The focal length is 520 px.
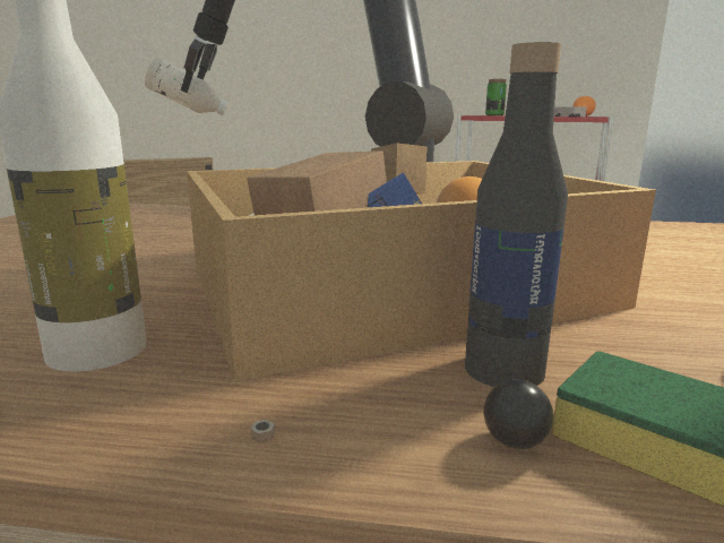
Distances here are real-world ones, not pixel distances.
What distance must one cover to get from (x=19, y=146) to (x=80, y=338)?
0.141 metres

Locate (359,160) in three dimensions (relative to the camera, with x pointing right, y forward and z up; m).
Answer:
(-0.003, 0.466, 0.100)

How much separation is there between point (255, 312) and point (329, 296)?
0.186ft

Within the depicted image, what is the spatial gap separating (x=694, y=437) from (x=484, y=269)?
0.153 metres

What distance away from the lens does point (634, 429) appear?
283 mm

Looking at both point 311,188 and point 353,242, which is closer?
point 353,242

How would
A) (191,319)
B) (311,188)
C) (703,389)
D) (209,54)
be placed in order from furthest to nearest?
(209,54) > (191,319) > (311,188) > (703,389)

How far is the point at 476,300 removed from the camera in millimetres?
371

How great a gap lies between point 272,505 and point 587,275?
361mm

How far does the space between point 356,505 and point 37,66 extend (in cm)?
33.9

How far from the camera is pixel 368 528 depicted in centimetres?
25.0

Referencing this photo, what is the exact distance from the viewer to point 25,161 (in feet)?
1.137

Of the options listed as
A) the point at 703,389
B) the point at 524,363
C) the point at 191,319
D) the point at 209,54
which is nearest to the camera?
the point at 703,389

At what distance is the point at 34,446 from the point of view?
0.306 meters

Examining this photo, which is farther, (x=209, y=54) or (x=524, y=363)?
(x=209, y=54)

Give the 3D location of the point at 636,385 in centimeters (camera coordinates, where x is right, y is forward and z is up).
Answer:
(16.6, 31.3, -6.9)

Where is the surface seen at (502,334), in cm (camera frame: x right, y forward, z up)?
(9.8, 36.1, -4.4)

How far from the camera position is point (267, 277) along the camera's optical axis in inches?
14.48

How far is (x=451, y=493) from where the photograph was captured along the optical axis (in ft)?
0.888

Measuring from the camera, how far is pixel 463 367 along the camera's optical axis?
1.324ft

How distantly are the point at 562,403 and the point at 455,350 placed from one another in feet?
0.431

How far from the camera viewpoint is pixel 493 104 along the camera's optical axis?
210.8 centimetres
